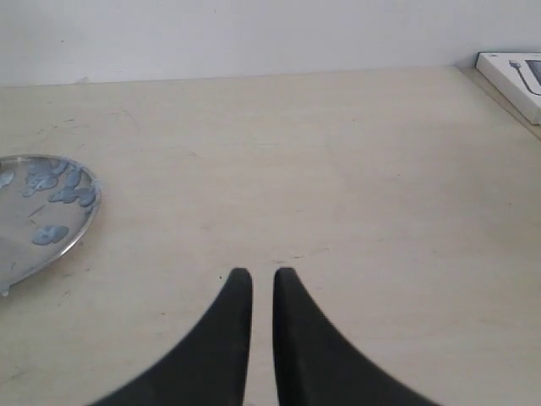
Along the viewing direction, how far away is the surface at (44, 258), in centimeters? I'd estimate 35.8 cm.
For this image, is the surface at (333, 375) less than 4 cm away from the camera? no
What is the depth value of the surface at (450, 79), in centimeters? It's roughly 64.3 cm from the lens.
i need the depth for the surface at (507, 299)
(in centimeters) 31.4 cm, roughly.
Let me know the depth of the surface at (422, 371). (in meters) 0.271 m.
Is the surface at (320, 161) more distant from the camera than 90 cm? no
